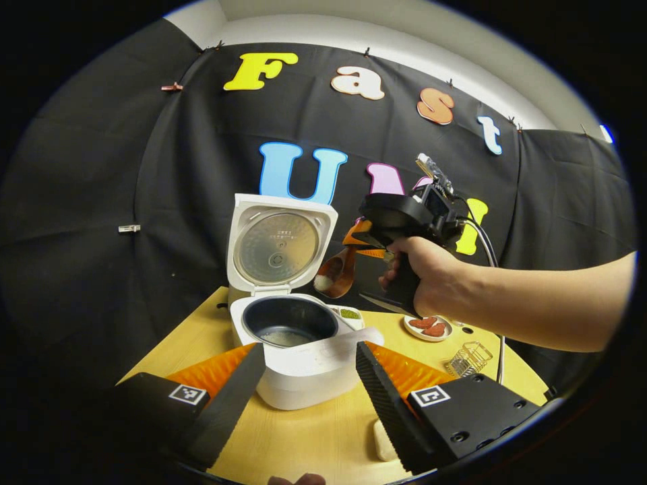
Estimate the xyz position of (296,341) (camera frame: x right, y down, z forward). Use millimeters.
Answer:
(-65, 287, 496)

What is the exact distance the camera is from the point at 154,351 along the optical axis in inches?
13.47

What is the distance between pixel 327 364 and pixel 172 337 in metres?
0.45

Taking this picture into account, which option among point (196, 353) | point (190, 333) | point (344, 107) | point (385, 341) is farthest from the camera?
point (344, 107)

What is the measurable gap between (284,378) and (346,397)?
21.7 centimetres

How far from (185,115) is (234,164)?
1.262 feet

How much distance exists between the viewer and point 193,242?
2.487 feet

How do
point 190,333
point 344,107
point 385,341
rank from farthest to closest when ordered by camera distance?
point 344,107
point 385,341
point 190,333

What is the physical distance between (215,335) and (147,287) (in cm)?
56.6

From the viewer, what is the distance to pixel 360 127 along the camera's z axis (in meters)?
0.74

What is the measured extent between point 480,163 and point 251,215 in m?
1.05

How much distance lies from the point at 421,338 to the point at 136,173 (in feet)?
4.32

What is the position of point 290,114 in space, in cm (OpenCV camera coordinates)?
(-11.7, -56.6, 69.6)

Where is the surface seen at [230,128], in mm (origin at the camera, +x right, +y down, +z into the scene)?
(-354, -510, 677)

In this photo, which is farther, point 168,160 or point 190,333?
point 168,160

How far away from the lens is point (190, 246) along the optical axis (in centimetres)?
76.0

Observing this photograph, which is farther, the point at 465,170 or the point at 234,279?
the point at 465,170

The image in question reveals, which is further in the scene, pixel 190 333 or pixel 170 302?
pixel 170 302

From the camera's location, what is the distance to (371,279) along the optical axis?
2.812 feet

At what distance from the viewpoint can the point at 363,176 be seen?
784 mm

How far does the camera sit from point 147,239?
702mm

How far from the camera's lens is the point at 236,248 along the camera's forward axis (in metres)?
0.43

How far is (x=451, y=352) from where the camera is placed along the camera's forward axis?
0.54 m
